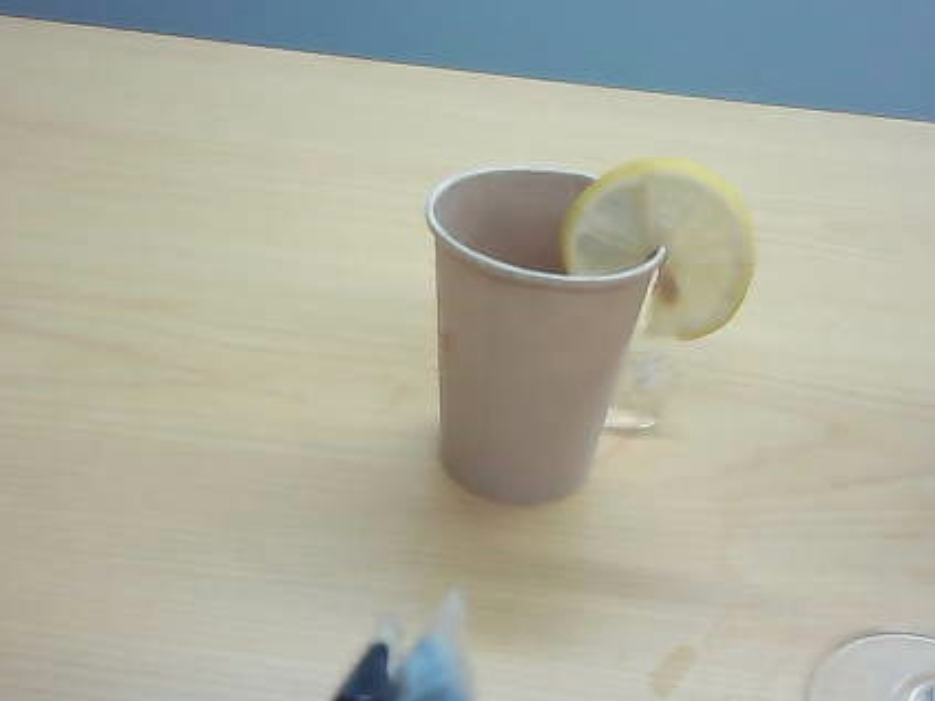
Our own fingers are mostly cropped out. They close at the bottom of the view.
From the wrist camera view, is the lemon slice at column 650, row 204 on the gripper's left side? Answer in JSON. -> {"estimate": false}
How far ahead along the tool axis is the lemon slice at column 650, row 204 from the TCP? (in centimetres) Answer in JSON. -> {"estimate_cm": 20.6}
